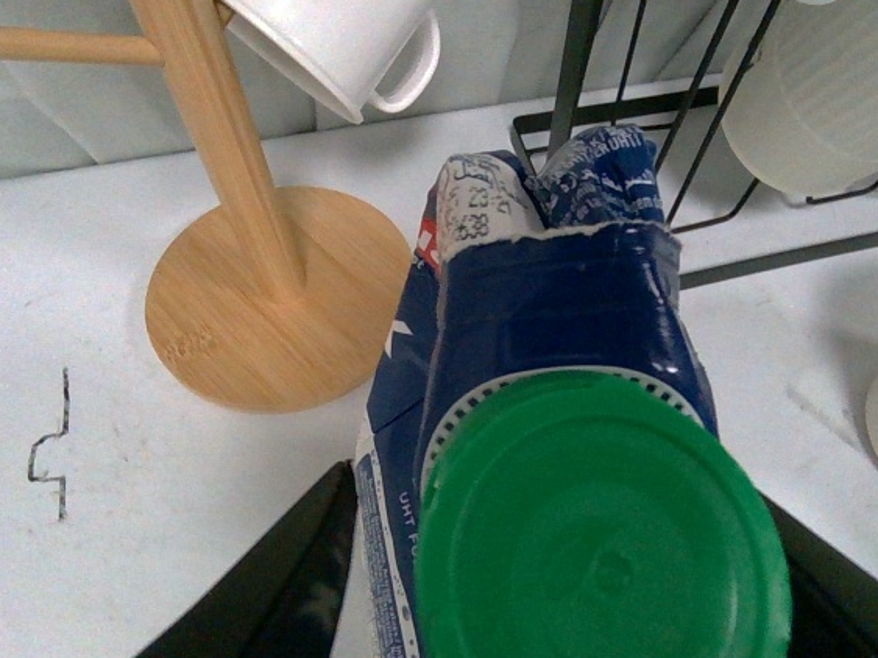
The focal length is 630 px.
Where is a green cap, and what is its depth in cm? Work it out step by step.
Location: (602, 554)
Opposite edges: (420, 536), (777, 536)
Size in pixels = 777 - 420 = 357 px
Actual size ≈ 3.2 cm
Distance from the camera = focal length × actual size / size in pixels = 630 × 3.2 / 357 = 5.6 cm
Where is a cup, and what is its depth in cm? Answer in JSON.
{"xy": [328, 16], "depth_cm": 18.4}
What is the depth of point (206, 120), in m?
0.196
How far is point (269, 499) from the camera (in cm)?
25.4
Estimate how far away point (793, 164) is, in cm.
24.4
